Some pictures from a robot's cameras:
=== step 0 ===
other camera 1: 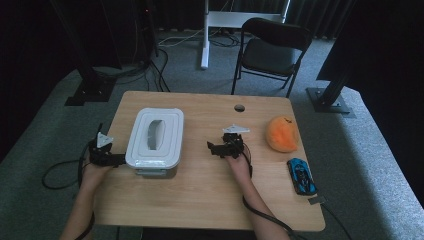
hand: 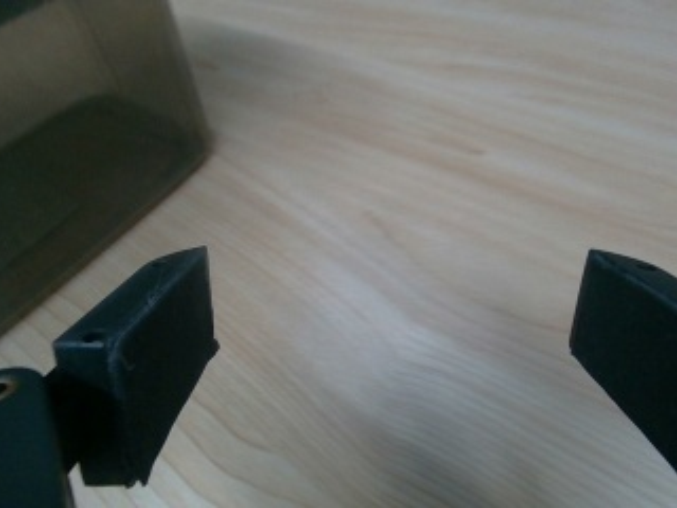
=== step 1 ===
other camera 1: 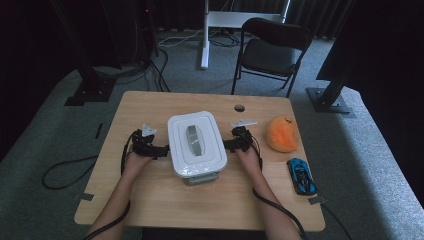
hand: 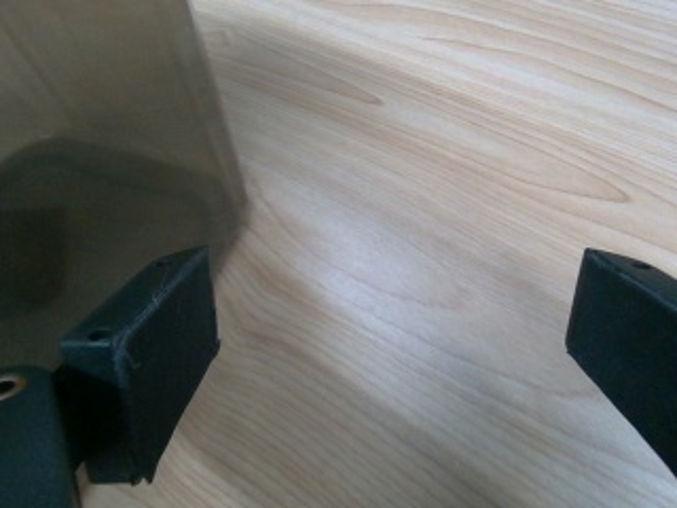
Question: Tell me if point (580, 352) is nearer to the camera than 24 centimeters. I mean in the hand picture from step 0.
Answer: yes

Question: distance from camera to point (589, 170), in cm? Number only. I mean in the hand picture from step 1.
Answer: 15.7

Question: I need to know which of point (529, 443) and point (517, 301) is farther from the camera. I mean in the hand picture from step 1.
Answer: point (517, 301)

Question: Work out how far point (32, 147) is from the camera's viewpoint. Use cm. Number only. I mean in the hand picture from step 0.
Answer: 21.5

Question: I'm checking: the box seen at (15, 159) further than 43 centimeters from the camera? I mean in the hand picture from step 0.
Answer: no

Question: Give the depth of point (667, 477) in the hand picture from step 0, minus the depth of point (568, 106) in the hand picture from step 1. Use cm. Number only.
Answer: -5.3

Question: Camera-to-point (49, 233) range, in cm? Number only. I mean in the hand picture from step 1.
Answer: 17.2

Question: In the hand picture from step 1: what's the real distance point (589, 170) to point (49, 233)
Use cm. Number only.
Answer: 19.6

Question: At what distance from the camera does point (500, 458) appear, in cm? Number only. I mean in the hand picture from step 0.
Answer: 13.1

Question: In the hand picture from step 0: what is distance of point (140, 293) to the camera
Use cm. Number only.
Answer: 7.8

